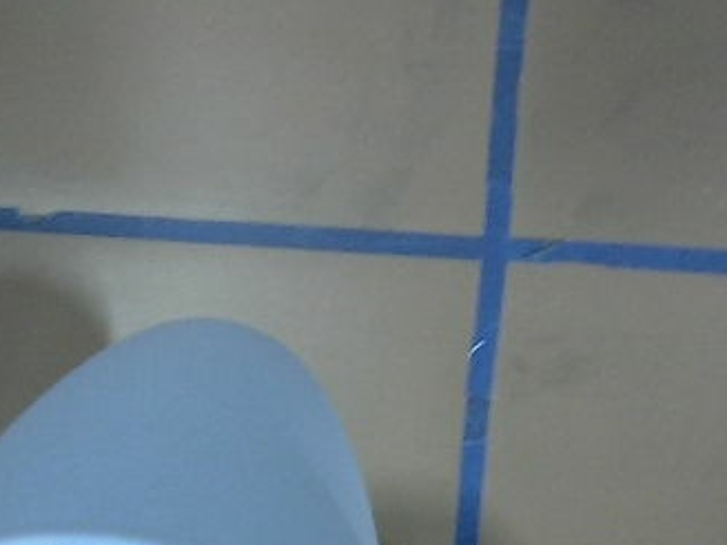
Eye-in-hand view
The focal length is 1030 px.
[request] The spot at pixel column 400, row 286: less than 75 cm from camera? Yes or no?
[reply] yes
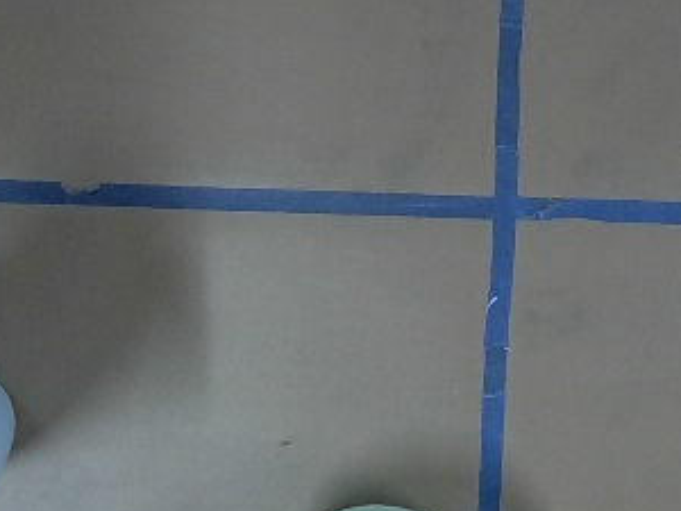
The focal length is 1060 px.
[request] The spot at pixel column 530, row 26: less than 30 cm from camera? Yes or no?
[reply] no
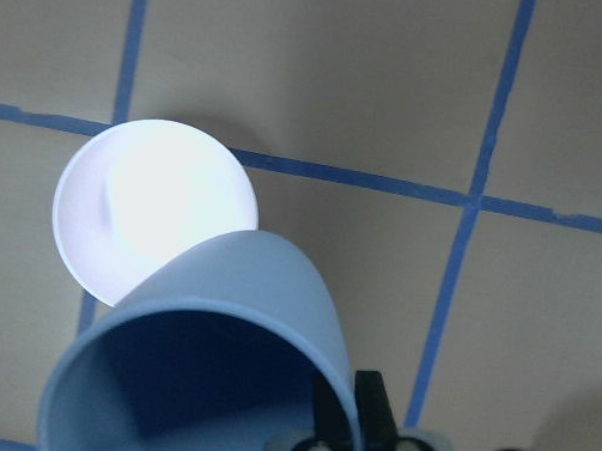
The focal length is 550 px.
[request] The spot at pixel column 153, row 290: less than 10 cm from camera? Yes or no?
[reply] no
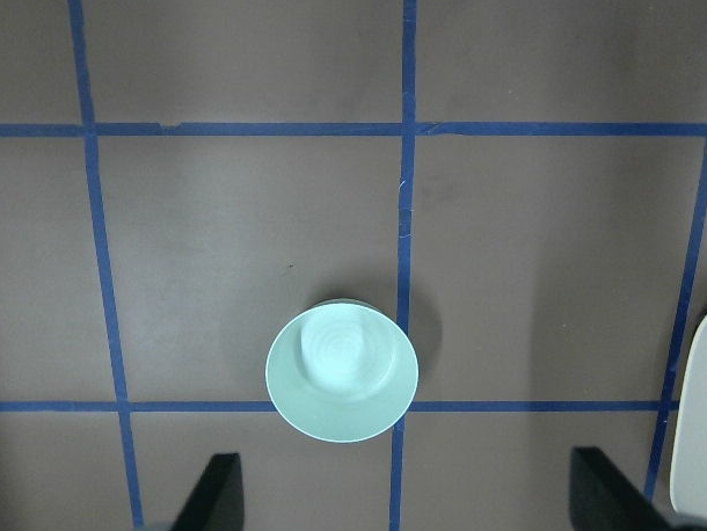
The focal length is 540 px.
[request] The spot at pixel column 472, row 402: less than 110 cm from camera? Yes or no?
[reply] yes
